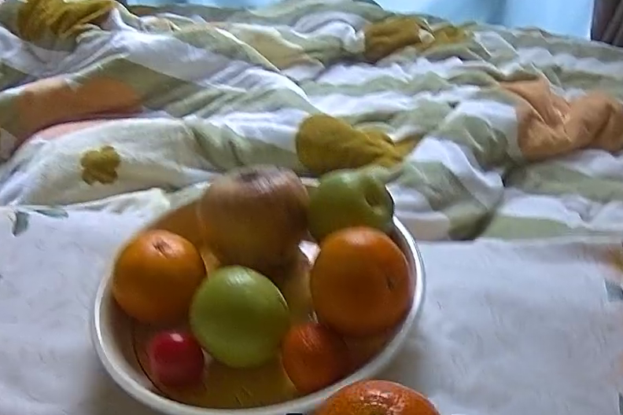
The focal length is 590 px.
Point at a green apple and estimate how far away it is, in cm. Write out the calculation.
Pixel: (240, 315)
Edge pixels: (194, 295), (281, 338)
Size in pixels = sqrt((281 - 194)**2 + (338 - 295)**2) = 97 px
Real size ~ 5.1 cm
Depth = focal length * real size / size in pixels = 590 * 5.1 / 97 = 31.0 cm
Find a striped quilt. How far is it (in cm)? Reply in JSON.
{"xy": [79, 99], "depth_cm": 87.5}
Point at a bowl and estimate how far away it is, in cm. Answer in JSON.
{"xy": [113, 329], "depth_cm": 31.7}
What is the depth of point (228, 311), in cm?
29.4
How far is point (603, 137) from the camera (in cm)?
83.4
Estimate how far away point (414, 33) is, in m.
1.102
